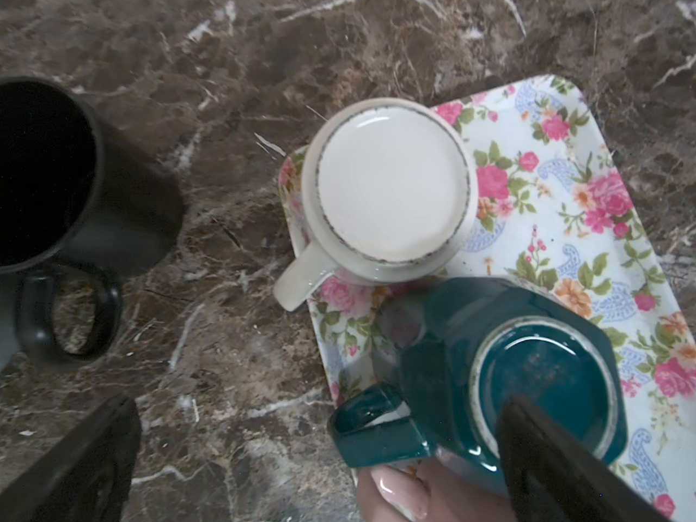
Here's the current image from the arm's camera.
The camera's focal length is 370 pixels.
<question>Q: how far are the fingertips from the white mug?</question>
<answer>approximately 10.0 centimetres</answer>
